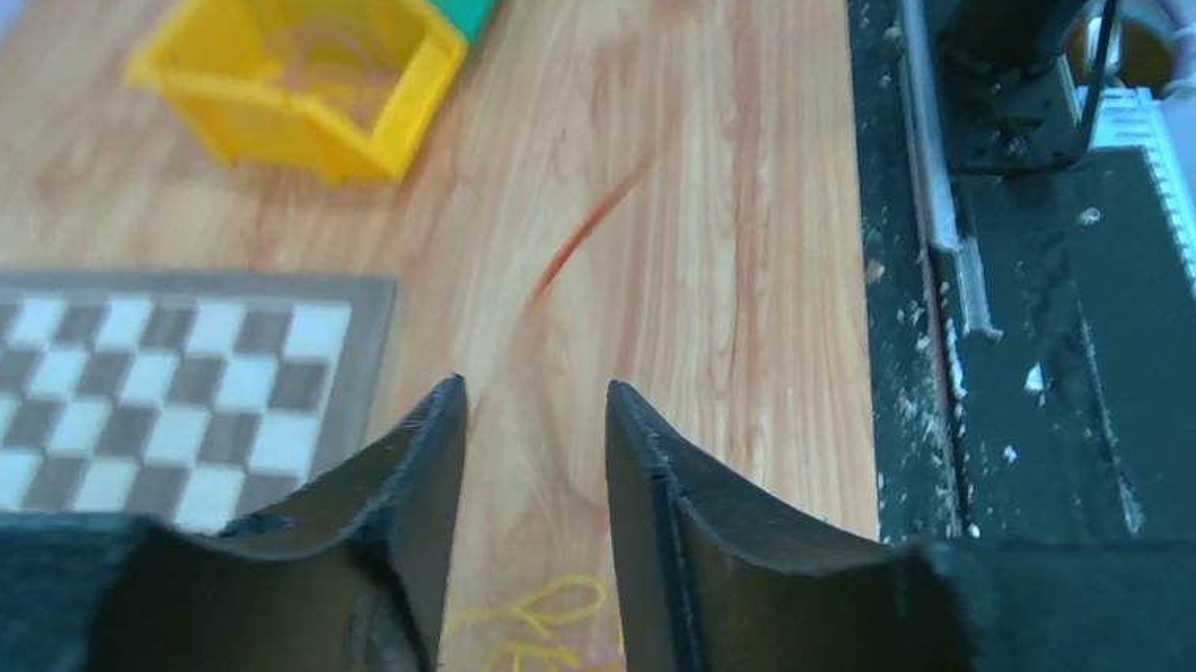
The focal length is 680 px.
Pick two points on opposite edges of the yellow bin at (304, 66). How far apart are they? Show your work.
Real size ≈ 18.5 cm
Opposite edges: (184, 3), (426, 127)
Size in the image = √((426 - 184)² + (127 - 3)²) = 272 px
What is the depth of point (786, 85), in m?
0.45
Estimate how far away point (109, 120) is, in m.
0.52
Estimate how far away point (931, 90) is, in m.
0.43
